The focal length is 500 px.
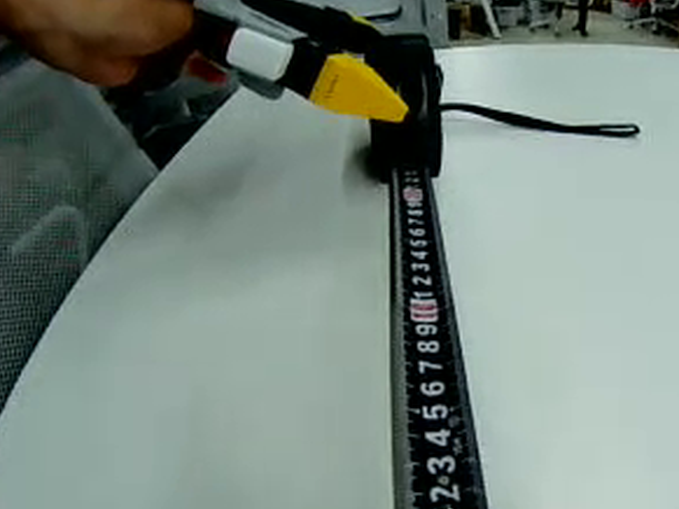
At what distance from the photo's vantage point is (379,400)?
6.76 inches

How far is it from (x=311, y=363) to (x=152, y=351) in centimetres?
8.6

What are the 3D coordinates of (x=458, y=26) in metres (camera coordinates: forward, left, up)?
(4.101, -0.971, 2.106)

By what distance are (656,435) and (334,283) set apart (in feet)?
0.507

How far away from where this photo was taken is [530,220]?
24.4 cm

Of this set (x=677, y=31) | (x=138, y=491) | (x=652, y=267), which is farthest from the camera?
(x=677, y=31)

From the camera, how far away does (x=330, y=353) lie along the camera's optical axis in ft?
0.645

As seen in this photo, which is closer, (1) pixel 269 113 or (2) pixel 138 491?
(2) pixel 138 491

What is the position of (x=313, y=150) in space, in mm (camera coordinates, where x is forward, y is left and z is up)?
(384, 22, 81)

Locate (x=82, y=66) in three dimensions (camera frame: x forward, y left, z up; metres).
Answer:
(0.259, 0.163, 0.115)

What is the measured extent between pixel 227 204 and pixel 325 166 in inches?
2.91

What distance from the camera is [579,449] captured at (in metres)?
0.134

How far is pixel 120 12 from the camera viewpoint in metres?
0.235

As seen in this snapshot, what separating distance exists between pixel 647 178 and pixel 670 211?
4.0cm

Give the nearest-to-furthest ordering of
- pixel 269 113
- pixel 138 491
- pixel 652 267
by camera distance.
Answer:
1. pixel 138 491
2. pixel 652 267
3. pixel 269 113

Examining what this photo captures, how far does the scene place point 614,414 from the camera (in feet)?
0.460

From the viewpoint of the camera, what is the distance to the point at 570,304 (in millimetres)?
187

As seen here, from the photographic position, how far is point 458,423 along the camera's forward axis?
141 millimetres

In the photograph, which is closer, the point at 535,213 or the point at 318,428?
the point at 318,428

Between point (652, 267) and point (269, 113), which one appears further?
point (269, 113)

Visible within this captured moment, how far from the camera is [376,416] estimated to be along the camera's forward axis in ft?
0.544

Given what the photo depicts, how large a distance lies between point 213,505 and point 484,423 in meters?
0.098

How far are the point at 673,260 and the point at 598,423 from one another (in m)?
0.107
